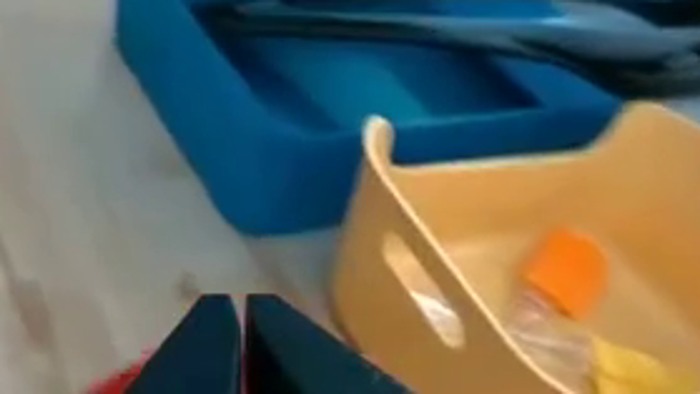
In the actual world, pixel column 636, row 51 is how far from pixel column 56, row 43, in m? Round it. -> 0.30
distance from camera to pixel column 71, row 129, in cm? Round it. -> 38
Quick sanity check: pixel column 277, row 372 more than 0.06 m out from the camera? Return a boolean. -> True
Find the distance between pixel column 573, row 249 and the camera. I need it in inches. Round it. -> 17
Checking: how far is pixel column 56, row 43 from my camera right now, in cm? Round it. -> 42
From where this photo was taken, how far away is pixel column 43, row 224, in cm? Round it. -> 33
